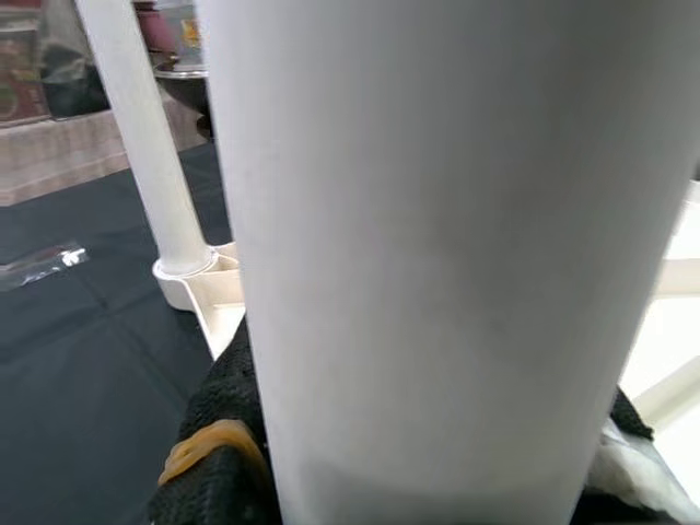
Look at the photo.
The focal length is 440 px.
Operator: Camera distance of the surface at x=84, y=286?
Robot: 14.5 inches
Operator: Compare the depth of the surface at x=189, y=490 and the surface at x=63, y=359; which is closer to the camera?
Robot: The surface at x=189, y=490
Operator: How far away from the viewer does the surface at x=643, y=432 sit?
Robot: 2.7 inches
Operator: How far off is the surface at x=132, y=112 from the surface at x=116, y=412?
Robot: 7.2 inches
Operator: So how far away from us is the surface at x=116, y=412 in this picture?
Robot: 10.1 inches
